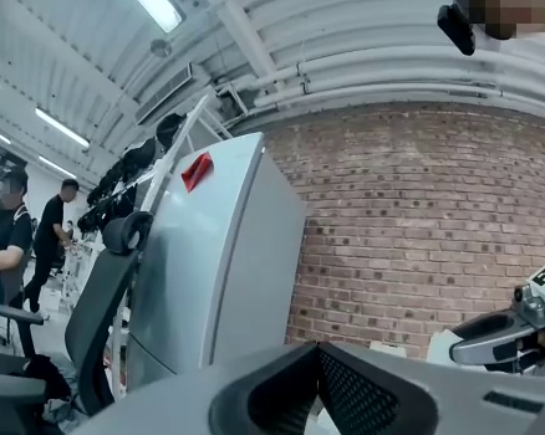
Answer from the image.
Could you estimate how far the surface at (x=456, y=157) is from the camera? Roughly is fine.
The depth is 81 cm.

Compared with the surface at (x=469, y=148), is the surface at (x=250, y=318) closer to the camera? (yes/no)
Yes

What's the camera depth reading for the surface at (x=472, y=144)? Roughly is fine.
Depth: 78 cm.

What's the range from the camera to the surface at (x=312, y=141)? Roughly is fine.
That's 141 cm.

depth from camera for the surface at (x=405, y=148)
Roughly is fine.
The surface at (x=405, y=148) sits about 100 cm away.

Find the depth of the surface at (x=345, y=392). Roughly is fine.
Somewhere near 5 cm.

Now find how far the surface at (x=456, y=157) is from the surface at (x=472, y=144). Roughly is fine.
That's roughly 19 cm.

